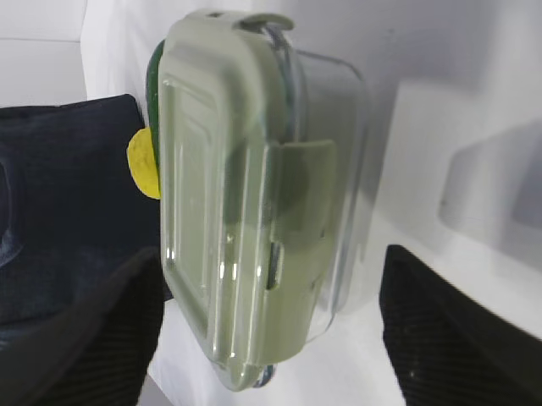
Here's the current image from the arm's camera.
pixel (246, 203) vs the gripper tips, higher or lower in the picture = Higher
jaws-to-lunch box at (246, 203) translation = Left 0.7 centimeters; up 1.4 centimeters; forward 1.8 centimeters
